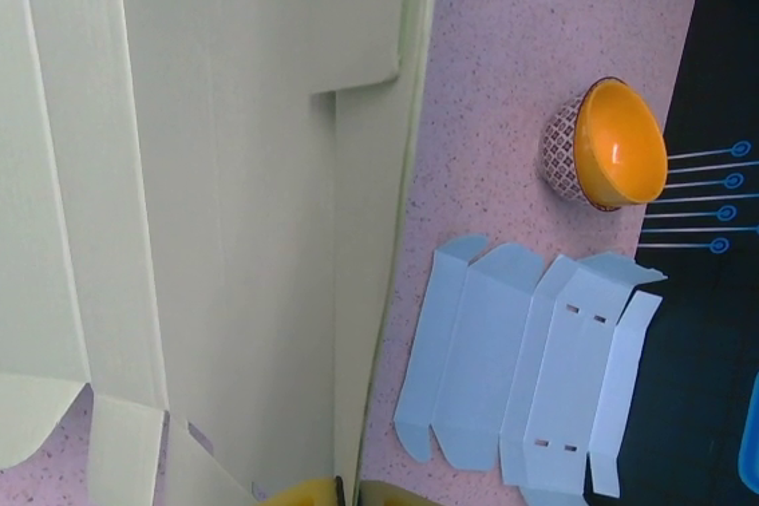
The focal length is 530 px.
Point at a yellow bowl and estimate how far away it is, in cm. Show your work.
Location: (619, 147)
Endpoints: (612, 77), (626, 205)
Apparent span = sqrt((626 - 612)**2 + (205 - 77)**2) = 129 px
Actual span ~ 11.4 cm
Depth = focal length * actual span / apparent span = 530 * 11.4 / 129 = 46.8 cm
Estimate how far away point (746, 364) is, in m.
0.51
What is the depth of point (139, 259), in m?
0.20
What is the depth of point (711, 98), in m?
0.60
